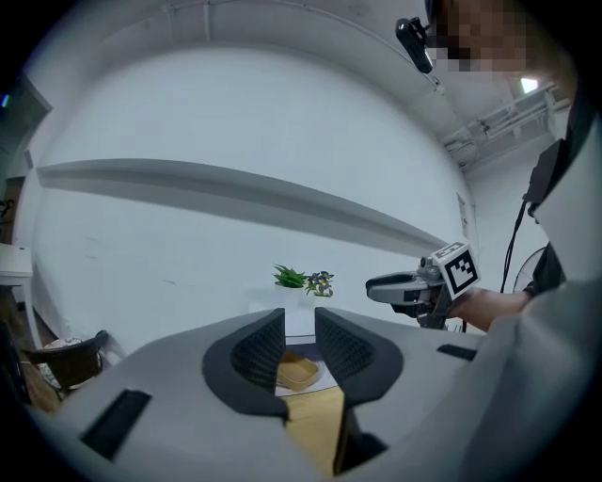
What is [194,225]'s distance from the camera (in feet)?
1.815

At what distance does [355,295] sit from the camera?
76.8 cm

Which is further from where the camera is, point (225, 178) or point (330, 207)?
point (330, 207)

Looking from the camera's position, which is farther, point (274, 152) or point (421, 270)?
point (274, 152)

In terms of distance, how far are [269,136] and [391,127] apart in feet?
3.414

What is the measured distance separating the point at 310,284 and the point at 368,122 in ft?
3.608

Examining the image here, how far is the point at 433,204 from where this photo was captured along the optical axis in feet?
2.971

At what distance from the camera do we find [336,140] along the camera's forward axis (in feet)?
2.119

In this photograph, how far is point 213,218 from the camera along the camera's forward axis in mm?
584

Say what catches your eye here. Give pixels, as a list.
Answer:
- container (299, 372)

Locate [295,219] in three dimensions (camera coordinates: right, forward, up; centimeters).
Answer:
(-3.2, 70.1, 10.4)

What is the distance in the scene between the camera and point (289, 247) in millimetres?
678

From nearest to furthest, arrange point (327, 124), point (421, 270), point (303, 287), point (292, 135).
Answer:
1. point (421, 270)
2. point (303, 287)
3. point (292, 135)
4. point (327, 124)

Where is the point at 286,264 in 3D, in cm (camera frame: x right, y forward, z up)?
(-7.5, 66.6, -11.2)

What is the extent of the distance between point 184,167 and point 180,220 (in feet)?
0.791

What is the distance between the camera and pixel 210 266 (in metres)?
0.560

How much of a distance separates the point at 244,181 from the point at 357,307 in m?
0.905

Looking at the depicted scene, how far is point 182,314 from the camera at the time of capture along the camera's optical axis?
49.3cm
